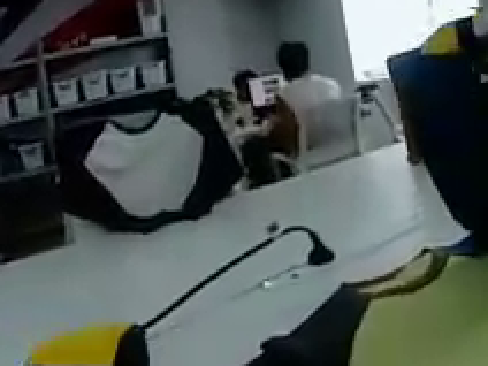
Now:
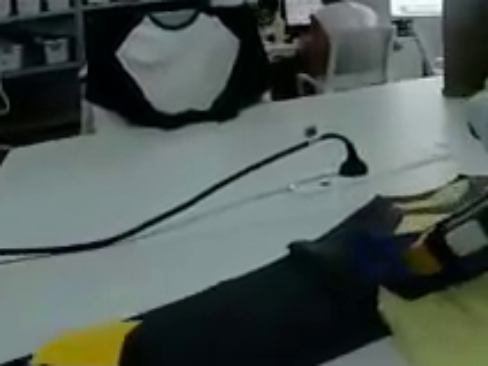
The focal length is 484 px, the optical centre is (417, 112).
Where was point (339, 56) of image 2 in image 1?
[309, 132]
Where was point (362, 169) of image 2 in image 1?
[329, 256]
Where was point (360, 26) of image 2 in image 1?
[324, 99]
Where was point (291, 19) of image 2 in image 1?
[257, 101]
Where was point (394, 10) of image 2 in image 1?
[358, 76]
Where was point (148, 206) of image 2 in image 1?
[130, 316]
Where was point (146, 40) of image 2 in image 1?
[111, 146]
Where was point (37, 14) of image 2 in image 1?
[9, 121]
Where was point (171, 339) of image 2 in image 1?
out of view
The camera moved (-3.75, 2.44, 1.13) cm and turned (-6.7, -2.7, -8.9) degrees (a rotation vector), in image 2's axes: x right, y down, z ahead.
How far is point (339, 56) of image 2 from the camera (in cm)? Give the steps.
Same point in image 1: (309, 132)
Lens distortion: small
Corrected for the turn = (309, 132) rotated by (6.7, 2.7, 8.9) degrees = (335, 60)
Shift in x = 335 - 339 = -4 px, too small to triangulate
Depth ≈ 280.7 cm
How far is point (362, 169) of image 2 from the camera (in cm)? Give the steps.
Same point in image 1: (329, 256)
Lens distortion: too large to triangulate
Depth ≈ 62.7 cm
